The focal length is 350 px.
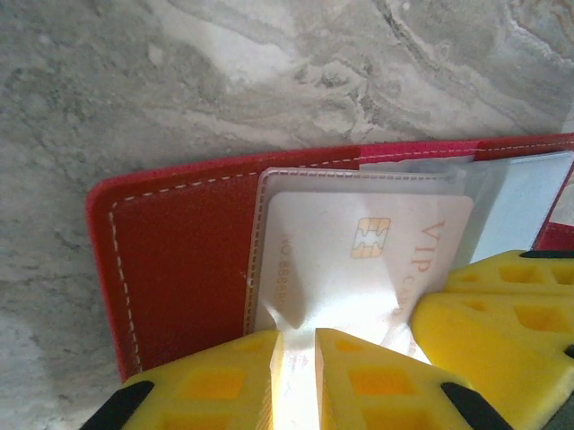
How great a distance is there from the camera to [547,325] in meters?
0.086

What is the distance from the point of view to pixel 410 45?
7.9 cm

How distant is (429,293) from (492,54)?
68 millimetres

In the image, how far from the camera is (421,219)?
0.297ft

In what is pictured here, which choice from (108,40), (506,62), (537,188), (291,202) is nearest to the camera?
(108,40)

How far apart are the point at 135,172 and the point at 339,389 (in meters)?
0.052

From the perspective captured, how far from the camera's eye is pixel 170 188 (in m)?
0.065

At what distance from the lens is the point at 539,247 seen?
152mm

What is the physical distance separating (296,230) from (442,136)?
5.2 centimetres

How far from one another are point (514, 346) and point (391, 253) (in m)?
0.034

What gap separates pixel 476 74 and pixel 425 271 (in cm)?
5.5

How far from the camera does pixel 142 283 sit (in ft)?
0.230

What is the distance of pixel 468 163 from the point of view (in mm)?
101

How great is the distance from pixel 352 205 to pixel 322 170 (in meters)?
0.012

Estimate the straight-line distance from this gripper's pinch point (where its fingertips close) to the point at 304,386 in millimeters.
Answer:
21

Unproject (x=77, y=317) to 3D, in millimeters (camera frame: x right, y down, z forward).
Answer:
(-43, 21, 70)

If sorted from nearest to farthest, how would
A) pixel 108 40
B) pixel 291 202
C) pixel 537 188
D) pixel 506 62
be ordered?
pixel 108 40
pixel 291 202
pixel 506 62
pixel 537 188

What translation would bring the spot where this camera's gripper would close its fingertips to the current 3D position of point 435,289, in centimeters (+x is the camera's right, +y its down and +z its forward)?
(4.1, -1.3, 1.0)

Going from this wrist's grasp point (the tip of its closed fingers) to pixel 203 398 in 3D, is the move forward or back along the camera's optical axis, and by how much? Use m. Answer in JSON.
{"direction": "back", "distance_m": 0.034}

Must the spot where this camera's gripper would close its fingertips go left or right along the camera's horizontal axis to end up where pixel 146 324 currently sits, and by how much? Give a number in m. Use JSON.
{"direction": "left", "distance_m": 0.032}

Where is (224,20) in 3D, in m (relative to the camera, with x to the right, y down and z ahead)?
(-0.011, -0.033, 0.059)

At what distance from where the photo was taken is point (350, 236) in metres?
0.085

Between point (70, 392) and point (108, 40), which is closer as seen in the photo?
point (108, 40)

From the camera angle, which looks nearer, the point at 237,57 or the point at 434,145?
the point at 237,57

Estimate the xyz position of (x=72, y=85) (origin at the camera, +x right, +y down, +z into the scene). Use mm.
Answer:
(-33, -20, 53)

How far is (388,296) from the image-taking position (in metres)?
0.097

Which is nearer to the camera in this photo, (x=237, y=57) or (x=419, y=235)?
(x=237, y=57)
